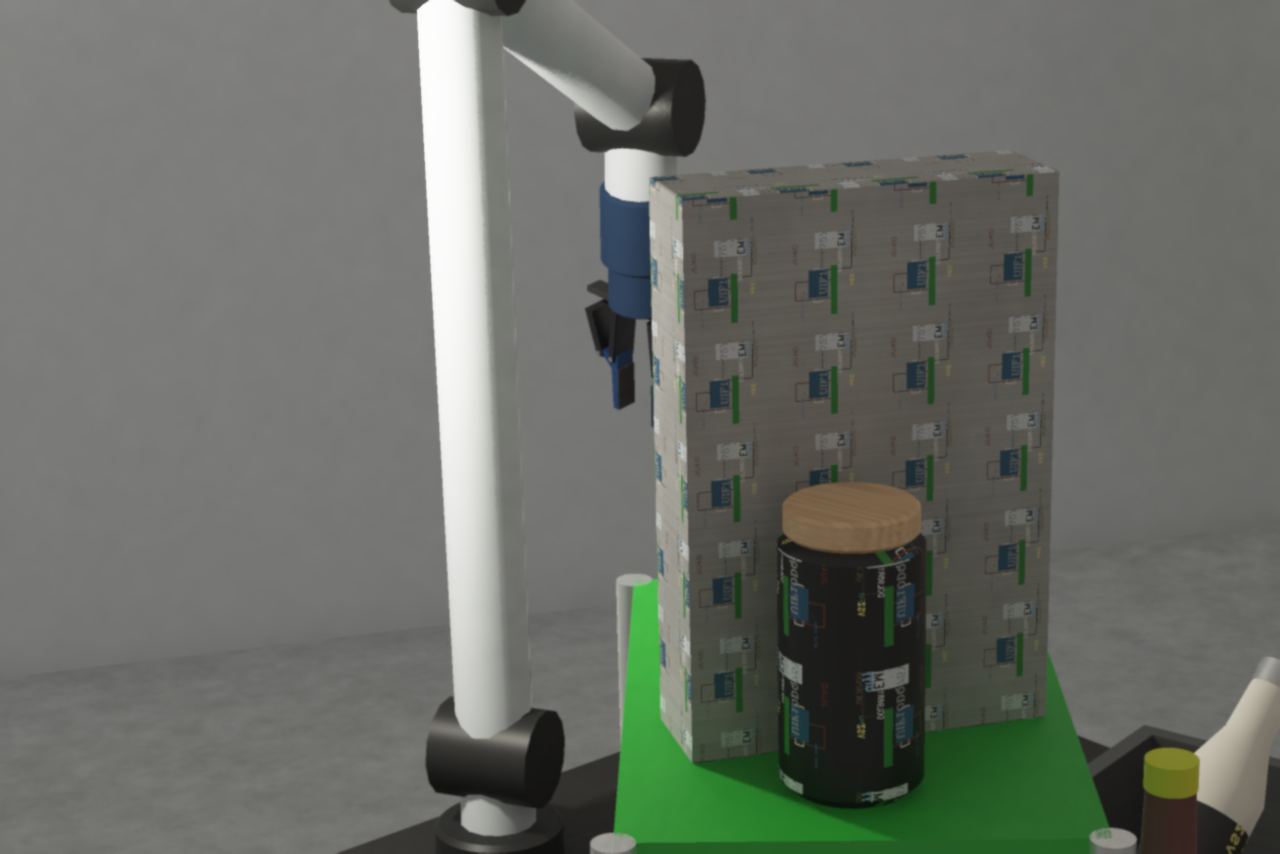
1. What depth does the camera see the box at (853, 383) at? A rough figure will do.
1.2 m
2. Where along the depth axis is the jar at (851, 644), counting from the camera? A rough figure will do.
1.2 m
3. Do you think the surface at (756, 675) or the surface at (1137, 718) is closer to the camera?
the surface at (756, 675)
4. At what distance from the camera does the surface at (723, 382) appear? A rough figure will do.
1.2 m
